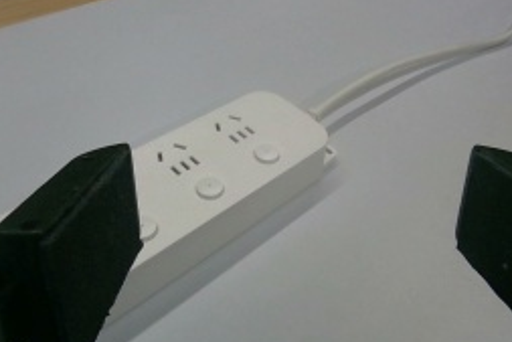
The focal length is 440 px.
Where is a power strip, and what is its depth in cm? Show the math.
Pixel: (221, 171)
Endpoints: (156, 140), (227, 241)
Span in the image = sqrt((227 - 156)^2 + (241 - 140)^2) = 123 px
True span: about 7.3 cm
Distance = focal length * true span / span in the image = 440 * 7.3 / 123 = 26.1 cm
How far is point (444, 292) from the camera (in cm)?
24.1
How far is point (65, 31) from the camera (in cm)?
39.1
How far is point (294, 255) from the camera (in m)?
0.250
